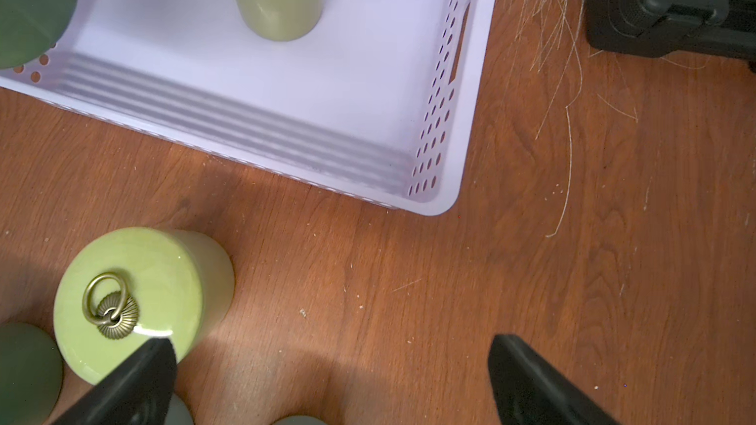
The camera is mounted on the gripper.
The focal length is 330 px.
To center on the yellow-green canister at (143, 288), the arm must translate left.
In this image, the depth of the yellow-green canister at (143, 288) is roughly 17 centimetres.
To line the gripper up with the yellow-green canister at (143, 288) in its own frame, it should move 10 centimetres left and 4 centimetres down.
